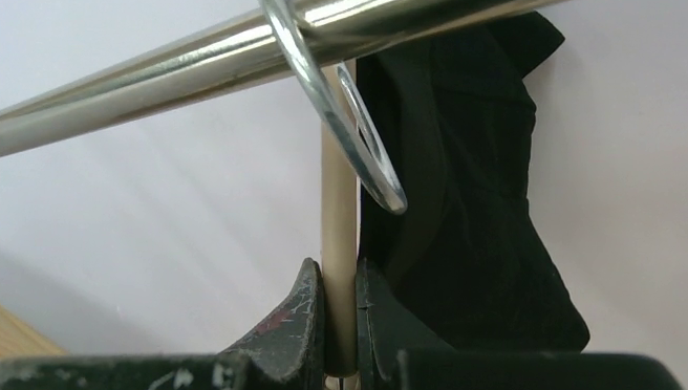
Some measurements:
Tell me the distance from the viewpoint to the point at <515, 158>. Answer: 0.289 m.
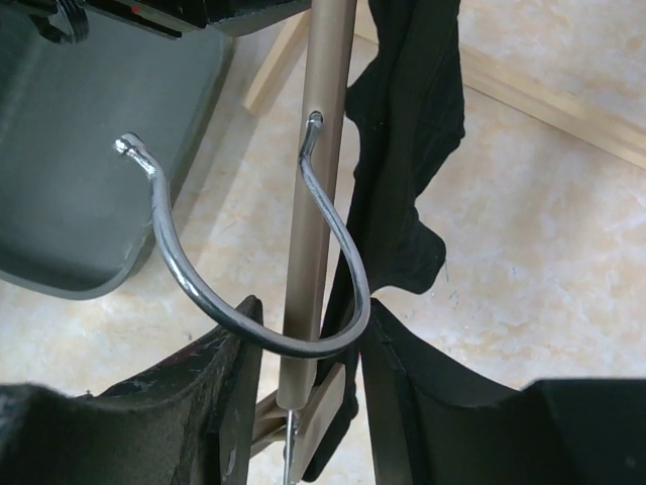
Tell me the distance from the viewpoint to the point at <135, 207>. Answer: 0.467 m.
